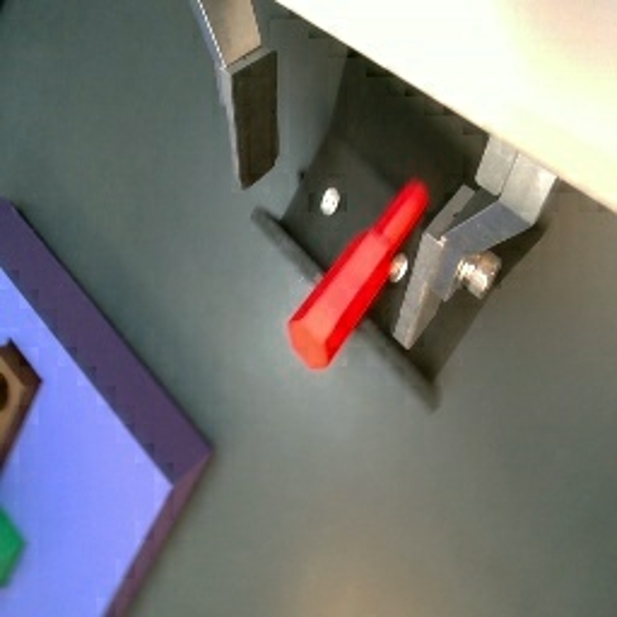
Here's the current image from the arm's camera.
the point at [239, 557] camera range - 26 cm
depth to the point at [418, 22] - 7 cm
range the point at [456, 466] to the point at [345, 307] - 12 cm
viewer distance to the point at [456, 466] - 23 cm
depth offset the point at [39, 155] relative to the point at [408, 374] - 11 cm
